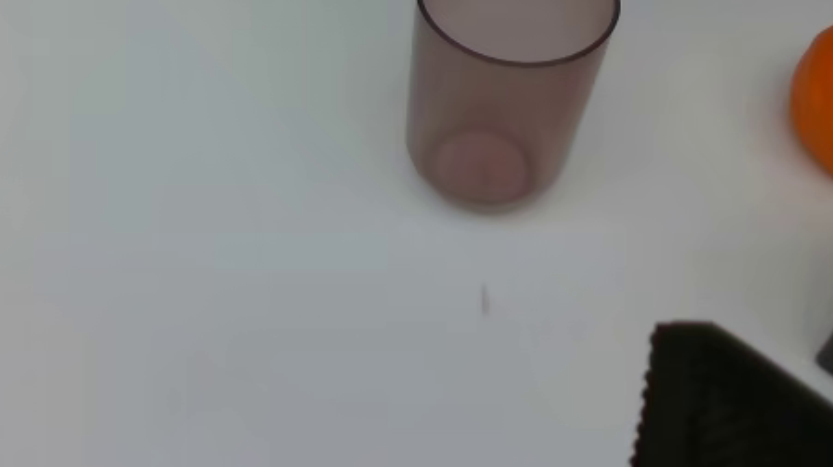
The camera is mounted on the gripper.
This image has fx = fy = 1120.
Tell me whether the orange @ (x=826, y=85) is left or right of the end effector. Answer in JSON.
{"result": "right"}
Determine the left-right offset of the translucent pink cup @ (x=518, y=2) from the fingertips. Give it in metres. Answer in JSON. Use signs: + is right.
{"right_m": 0.085}
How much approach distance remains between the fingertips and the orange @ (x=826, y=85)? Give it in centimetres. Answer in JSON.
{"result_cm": 29.7}
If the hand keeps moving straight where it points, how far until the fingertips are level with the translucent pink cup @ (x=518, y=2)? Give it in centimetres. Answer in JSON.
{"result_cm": 28.4}
